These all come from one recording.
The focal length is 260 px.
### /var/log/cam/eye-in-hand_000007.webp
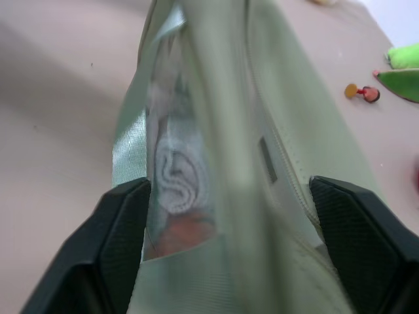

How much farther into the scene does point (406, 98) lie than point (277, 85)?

38.0 cm

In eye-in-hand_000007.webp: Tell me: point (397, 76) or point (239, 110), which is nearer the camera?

point (239, 110)

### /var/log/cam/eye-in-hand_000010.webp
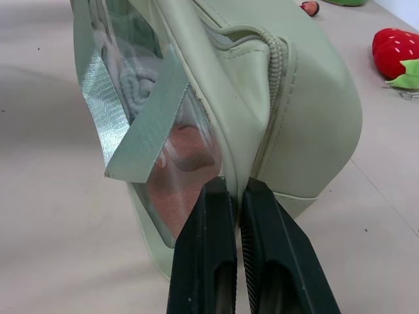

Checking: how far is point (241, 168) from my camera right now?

8.4 cm

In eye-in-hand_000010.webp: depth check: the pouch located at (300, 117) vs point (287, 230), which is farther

the pouch located at (300, 117)

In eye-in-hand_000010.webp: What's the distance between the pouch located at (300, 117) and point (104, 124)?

13.0 cm

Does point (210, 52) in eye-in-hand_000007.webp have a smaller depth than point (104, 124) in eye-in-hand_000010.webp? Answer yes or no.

yes

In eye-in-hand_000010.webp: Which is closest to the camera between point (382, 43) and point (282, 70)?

point (282, 70)

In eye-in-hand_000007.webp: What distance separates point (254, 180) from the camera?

9.2 cm

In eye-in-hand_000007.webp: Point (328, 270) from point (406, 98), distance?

57.4 cm

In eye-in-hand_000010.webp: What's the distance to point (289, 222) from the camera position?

7.0 cm

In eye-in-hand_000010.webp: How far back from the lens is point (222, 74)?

8.6 cm

